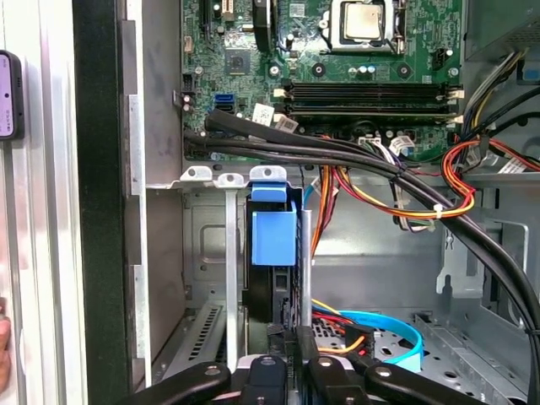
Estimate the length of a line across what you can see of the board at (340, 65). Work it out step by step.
Real size ≈ 24.5 cm
Edges: (182, 65), (459, 65)
Size in pixels = 459 - 182 = 277 px
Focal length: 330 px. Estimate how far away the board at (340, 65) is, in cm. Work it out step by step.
Distance = focal length · real size / size in pixels = 330 · 24.5 / 277 = 29.2 cm
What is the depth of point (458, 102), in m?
0.29
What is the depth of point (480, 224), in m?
0.26
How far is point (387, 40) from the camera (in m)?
0.28
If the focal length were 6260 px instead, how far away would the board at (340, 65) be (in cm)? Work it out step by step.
Distance = focal length · real size / size in pixels = 6260 · 24.5 / 277 = 553.7 cm
